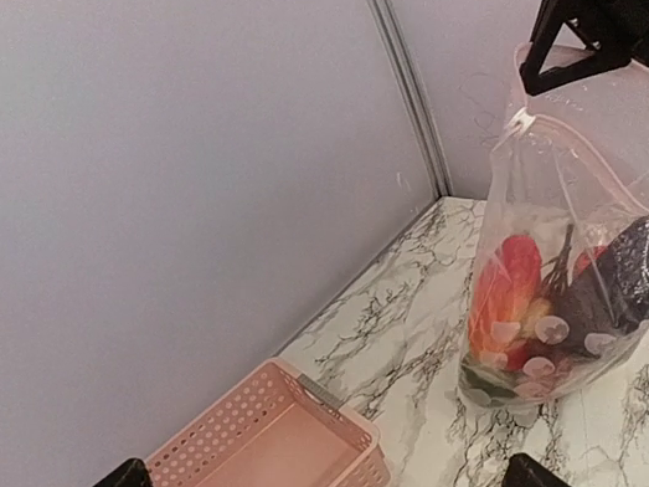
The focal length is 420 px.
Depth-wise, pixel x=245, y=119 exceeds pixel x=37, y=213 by 16.9 cm.
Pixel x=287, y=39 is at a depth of 62.0 cm.
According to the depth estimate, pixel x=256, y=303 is 63.9 cm from the camera.
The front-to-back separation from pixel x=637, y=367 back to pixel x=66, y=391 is 8.9 cm.
